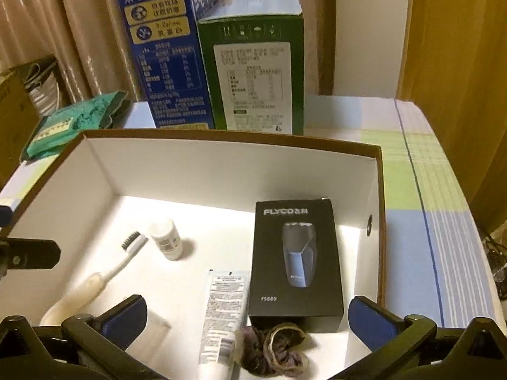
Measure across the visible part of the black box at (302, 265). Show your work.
Physical size ≈ 7.8 cm
Opposite edges: (252, 265), (339, 265)
Size in the image = 339 - 252 = 87 px
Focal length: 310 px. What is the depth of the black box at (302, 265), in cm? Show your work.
Depth = focal length · physical size / size in the image = 310 · 7.8 / 87 = 27.8 cm
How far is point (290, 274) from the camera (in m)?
0.263
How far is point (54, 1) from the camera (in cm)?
94.4
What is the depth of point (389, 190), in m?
0.372
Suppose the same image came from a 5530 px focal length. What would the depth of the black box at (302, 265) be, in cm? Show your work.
Depth = focal length · physical size / size in the image = 5530 · 7.8 / 87 = 495.8 cm
